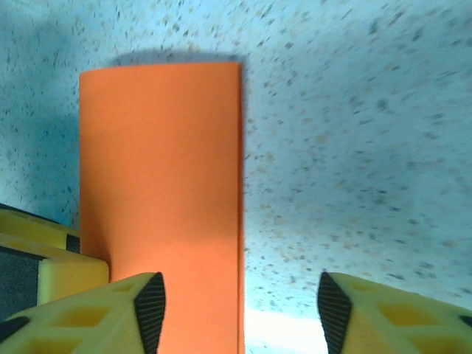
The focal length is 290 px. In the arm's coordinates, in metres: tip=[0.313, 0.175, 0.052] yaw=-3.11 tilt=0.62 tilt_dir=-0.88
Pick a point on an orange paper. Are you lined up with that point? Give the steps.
Orange paper: at (161, 189)
Spot straight below the gripper: (279, 256)
Gap right in the image: about -0.056 m
Gap up in the image: about 0.032 m
Image right, in the arm's axes = (cos(yaw), sin(yaw)) = (cos(-3.11), sin(-3.11)) = (-1.000, -0.032)
Image up, in the arm's axes = (-sin(yaw), cos(yaw)) = (0.032, -1.000)
Move = gap right * image right + gap up * image up = -0.056 * (-1.000, -0.032) + 0.032 * (0.032, -1.000) = (0.057, -0.030) m
New position = tip + move = (0.313, 0.175) + (0.057, -0.030) = (0.370, 0.145) m
Distance to move = sqrt(0.057^2 + (-0.030)^2) = 0.064 m
Lined up (within 0.02 m)? 0.064 >= 0.02, so no
